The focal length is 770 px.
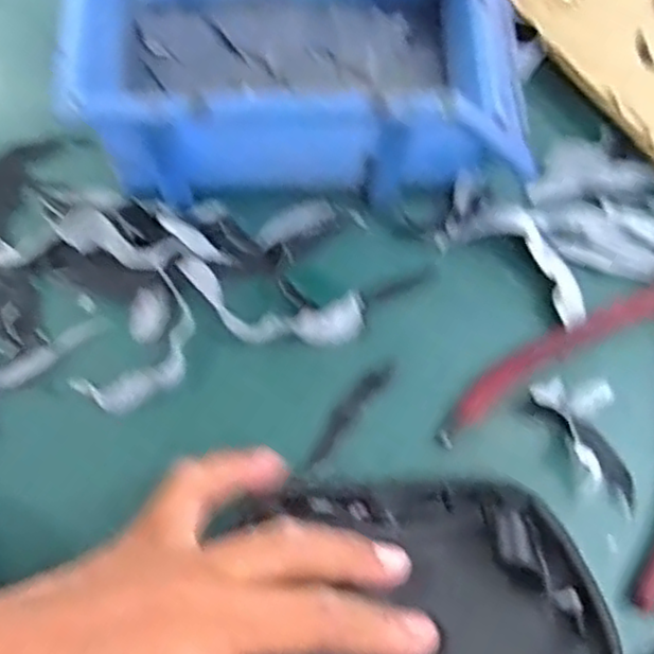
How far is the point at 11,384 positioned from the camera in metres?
0.30

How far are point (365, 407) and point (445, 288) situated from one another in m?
0.06

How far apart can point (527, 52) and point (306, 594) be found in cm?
24.7

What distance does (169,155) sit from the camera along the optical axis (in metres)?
0.29

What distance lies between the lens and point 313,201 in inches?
13.01

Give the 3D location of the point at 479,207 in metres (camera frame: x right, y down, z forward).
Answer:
(0.065, -0.051, 0.329)

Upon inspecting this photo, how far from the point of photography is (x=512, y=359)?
0.31m

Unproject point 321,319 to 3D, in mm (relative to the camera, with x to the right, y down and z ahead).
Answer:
(-2, -3, 304)

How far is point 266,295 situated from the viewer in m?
0.32

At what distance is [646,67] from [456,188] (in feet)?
0.34

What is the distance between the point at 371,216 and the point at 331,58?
7.9 centimetres

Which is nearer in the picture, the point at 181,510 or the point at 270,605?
the point at 270,605

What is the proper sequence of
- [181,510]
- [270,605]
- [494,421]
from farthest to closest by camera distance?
[494,421]
[181,510]
[270,605]

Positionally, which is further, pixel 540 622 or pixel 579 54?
pixel 579 54

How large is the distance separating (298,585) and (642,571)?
0.440 ft

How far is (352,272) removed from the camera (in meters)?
0.32

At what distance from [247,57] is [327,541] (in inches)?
8.53

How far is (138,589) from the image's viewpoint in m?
0.23

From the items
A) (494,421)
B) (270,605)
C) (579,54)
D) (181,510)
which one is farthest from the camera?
(579,54)

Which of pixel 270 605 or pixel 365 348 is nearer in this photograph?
pixel 270 605

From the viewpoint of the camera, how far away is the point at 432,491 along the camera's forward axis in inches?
11.44

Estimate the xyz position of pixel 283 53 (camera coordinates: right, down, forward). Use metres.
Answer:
(-0.020, -0.125, 0.346)

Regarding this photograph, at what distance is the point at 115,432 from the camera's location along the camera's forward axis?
1.062 feet
